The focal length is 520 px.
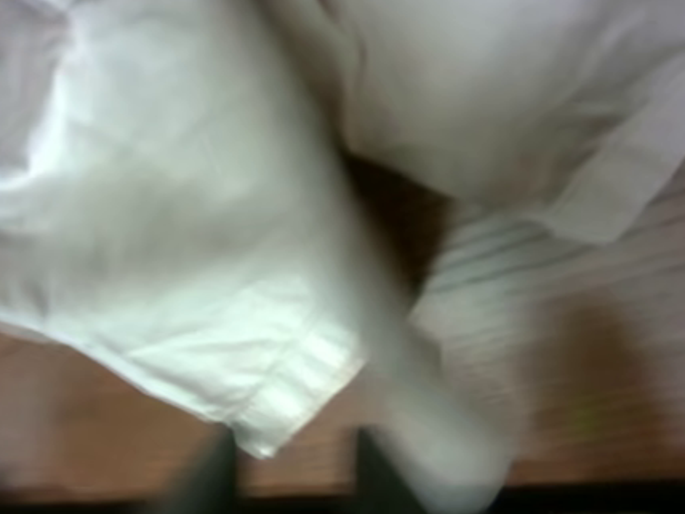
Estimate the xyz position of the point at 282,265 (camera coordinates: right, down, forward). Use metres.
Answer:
(-0.028, 0.004, 0.236)

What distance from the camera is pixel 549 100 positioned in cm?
19.4

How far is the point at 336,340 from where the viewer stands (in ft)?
0.814

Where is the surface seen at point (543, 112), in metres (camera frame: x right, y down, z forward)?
(0.073, -0.053, 0.197)

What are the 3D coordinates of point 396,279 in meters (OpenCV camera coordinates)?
(0.024, 0.010, 0.244)

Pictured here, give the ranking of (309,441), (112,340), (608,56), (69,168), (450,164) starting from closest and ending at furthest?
(608,56) < (450,164) < (69,168) < (112,340) < (309,441)

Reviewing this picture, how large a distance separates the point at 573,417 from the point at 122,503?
356 mm

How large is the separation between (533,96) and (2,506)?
22.89 inches

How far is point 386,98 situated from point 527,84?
50mm

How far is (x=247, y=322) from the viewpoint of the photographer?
25.1cm

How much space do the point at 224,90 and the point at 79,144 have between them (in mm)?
82

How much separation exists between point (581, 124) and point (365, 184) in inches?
3.35

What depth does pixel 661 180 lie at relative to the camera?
0.200 meters

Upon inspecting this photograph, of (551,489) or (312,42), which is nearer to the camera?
(312,42)

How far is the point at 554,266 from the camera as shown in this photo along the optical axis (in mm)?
226

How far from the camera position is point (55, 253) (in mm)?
265

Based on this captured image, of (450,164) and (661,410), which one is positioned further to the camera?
(661,410)

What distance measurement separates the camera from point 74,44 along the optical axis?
21.6 centimetres

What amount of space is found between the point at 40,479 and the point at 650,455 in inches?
18.04

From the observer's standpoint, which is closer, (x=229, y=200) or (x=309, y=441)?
(x=229, y=200)

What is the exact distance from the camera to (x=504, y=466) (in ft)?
0.914

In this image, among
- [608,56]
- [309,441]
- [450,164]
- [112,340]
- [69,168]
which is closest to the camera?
[608,56]

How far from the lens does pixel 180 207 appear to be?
237mm
